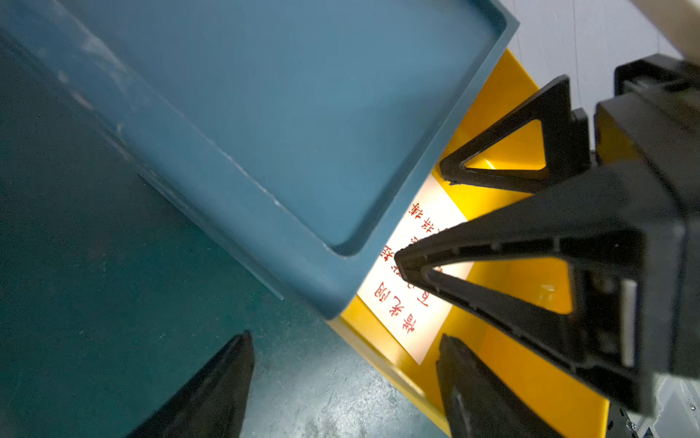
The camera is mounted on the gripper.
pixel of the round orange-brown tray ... no round orange-brown tray in view
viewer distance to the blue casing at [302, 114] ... 8.3 cm
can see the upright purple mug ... no
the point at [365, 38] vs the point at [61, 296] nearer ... the point at [365, 38]
